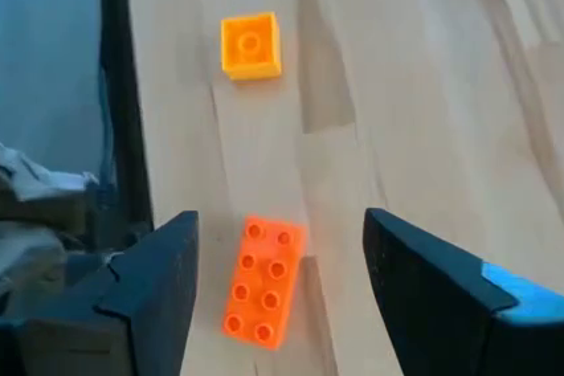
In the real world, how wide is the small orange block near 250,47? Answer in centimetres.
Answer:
3
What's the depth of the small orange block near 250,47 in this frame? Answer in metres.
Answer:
0.24
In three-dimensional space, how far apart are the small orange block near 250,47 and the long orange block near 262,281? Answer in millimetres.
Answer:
129
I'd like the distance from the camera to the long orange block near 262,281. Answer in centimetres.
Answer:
22
